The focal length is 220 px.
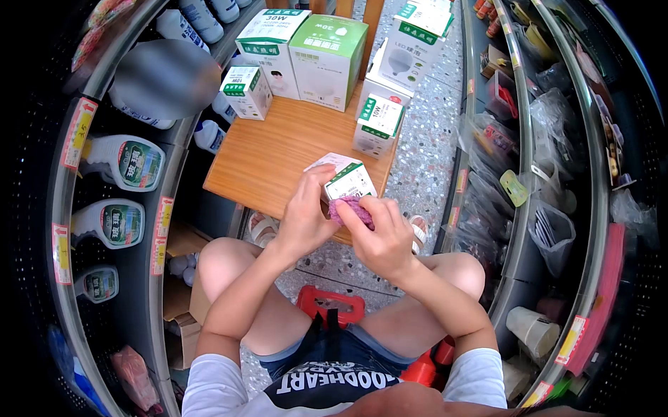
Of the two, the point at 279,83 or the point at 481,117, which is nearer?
the point at 279,83

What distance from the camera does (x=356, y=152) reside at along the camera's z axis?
0.429 meters

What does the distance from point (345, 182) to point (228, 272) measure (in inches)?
9.21

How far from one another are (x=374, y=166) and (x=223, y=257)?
329 millimetres

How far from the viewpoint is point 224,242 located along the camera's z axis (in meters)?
0.382

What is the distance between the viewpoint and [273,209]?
415mm

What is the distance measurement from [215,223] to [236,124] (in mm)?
400

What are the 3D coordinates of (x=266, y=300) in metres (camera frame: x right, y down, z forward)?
(-0.147, 0.198, 0.422)

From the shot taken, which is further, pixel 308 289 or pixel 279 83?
pixel 308 289

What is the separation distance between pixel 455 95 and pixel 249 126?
1.005 metres

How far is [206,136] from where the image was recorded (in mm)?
518

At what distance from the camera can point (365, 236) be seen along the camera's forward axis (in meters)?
0.253

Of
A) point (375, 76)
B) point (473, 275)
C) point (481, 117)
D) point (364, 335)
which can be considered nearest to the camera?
point (375, 76)

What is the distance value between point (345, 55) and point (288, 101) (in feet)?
0.684

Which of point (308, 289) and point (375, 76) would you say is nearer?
point (375, 76)

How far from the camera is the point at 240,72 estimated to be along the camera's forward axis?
1.017 ft

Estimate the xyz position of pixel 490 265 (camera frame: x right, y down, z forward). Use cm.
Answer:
(60.0, 22.0, 65.7)

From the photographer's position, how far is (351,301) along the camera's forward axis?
764mm

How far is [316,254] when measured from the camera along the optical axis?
32.36 inches

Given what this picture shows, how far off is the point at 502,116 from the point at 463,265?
83.1cm

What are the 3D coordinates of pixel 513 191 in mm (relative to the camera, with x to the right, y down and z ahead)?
(488, -49, 441)

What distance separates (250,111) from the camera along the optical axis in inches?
15.14

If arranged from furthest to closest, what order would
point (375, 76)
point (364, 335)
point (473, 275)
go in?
point (364, 335) > point (473, 275) > point (375, 76)
